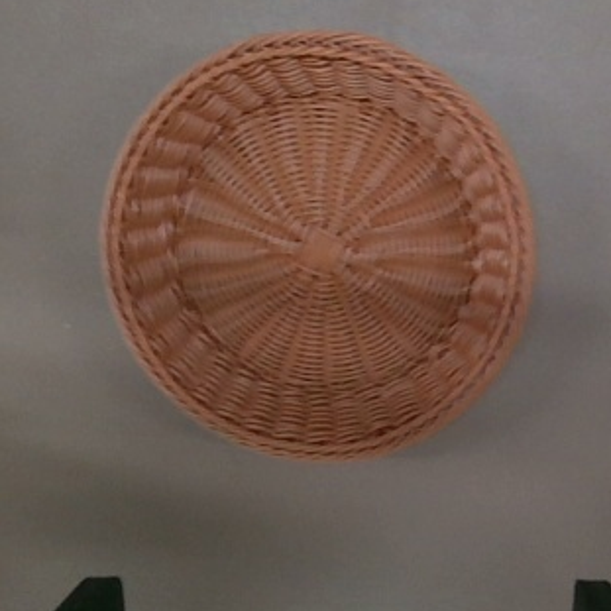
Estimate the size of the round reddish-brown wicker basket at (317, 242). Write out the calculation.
True size ≈ 28.8 cm
Opposite edges: (105, 245), (533, 245)
Size in pixels = 533 - 105 = 428 px
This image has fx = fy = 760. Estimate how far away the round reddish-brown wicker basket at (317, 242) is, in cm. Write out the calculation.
Distance = focal length × true size / size in pixels = 760 × 28.8 / 428 = 51.1 cm
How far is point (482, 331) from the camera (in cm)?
54.0
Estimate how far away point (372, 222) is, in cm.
54.8
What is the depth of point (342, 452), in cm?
55.4
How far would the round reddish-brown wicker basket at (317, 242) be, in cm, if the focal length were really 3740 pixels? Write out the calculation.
Distance = focal length × true size / size in pixels = 3740 × 28.8 / 428 = 251.7 cm
